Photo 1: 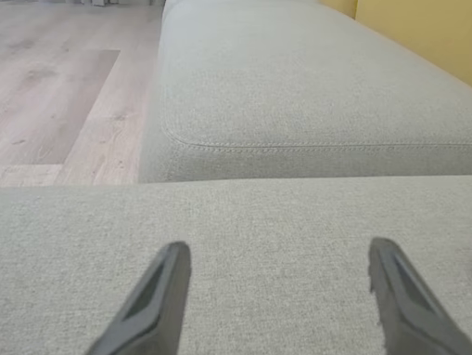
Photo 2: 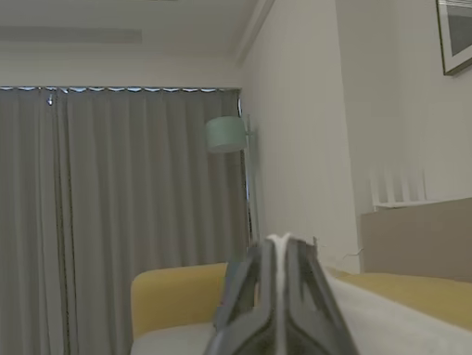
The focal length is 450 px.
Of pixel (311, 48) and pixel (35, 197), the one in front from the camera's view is pixel (311, 48).
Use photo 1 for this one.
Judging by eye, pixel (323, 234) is 0.31 m from the camera.
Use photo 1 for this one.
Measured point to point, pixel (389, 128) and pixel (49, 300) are 0.47 m apart.
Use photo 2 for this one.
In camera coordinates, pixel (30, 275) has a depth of 3.35 m.
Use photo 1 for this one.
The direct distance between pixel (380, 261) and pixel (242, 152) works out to 0.46 m.
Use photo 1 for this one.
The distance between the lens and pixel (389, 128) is 0.58 m.
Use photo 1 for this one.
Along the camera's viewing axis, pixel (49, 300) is 0.25 m out.
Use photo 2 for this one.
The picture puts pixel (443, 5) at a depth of 1.61 m.
